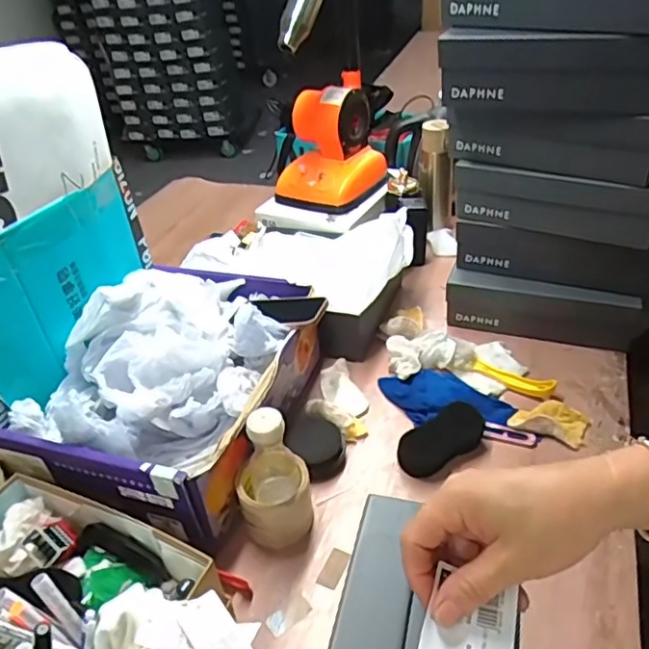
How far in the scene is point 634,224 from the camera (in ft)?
2.680

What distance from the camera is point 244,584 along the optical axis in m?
0.673

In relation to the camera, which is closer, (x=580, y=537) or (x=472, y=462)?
(x=580, y=537)

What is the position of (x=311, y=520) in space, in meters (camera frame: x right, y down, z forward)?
(-0.016, 0.240, 0.727)

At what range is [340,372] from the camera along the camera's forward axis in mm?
927

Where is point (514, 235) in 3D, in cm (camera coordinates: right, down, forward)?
(29.5, -13.8, 91.9)

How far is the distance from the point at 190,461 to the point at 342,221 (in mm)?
576

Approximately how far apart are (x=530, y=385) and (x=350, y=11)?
0.736 meters

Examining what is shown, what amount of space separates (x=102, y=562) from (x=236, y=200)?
999 mm

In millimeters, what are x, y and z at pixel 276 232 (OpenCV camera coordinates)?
(-92, -177, 1141)

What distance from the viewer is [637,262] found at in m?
0.865

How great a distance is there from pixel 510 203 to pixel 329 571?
0.584 m

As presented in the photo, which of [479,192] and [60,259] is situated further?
[479,192]

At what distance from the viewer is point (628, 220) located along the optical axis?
2.669ft

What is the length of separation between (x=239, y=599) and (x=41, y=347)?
15.94 inches

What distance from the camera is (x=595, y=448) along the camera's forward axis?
2.641 ft

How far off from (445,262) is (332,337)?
0.367 meters

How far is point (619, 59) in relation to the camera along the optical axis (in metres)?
0.694

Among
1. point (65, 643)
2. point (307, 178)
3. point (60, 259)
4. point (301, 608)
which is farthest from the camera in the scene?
point (307, 178)

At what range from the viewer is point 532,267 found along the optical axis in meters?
0.941

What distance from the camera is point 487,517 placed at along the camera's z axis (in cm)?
32.4

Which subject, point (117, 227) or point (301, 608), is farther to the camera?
point (117, 227)

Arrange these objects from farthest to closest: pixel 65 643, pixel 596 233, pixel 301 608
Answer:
pixel 596 233 > pixel 301 608 > pixel 65 643
